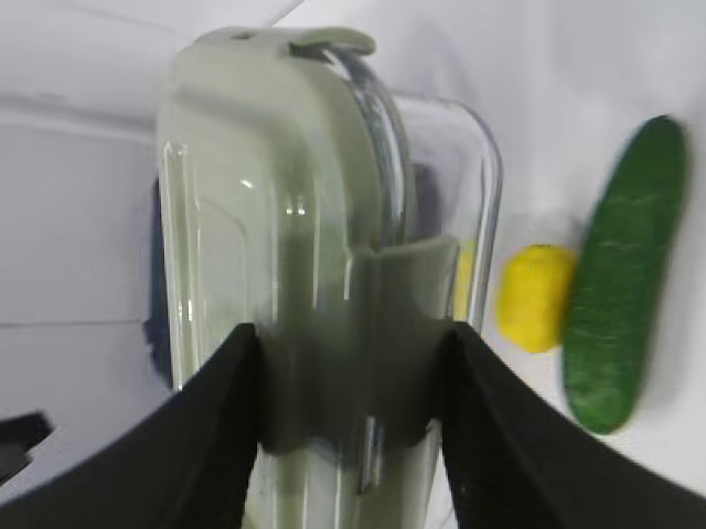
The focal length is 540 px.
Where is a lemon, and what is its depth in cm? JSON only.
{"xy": [531, 308], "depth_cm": 31.7}
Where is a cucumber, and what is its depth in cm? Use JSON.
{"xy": [613, 300], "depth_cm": 28.1}
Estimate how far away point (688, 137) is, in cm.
29.0
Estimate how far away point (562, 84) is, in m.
0.353
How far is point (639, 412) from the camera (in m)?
0.305
